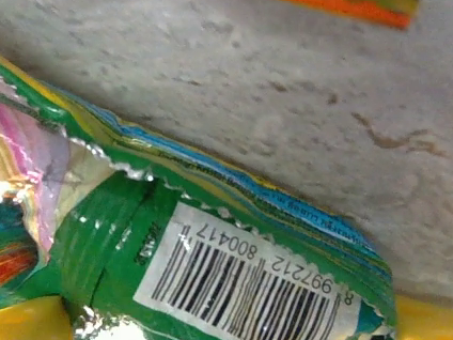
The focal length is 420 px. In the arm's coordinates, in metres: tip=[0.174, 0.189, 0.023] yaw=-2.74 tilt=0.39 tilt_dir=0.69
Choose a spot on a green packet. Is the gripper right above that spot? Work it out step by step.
Green packet: pixel (216, 293)
Where the gripper would land: (211, 313)
Offset right in the image ≈ 0.005 m
Offset up in the image ≈ 0.020 m
Image right, in the arm's axes = (cos(yaw), sin(yaw)) = (cos(-2.74), sin(-2.74)) = (-0.920, -0.391)
Image up, in the arm's axes = (-sin(yaw), cos(yaw)) = (0.391, -0.920)
Move = offset right × image right + offset up × image up = 0.005 × (-0.920, -0.391) + 0.020 × (0.391, -0.920) = (0.003, -0.020) m
Goal = tip + move = (0.174, 0.189) + (0.003, -0.020) = (0.177, 0.169) m
Distance to move = √(0.003² + (-0.020)²) = 0.02022 m
Lined up (within 0.02 m)? 0.02022 ≥ 0.02, so no
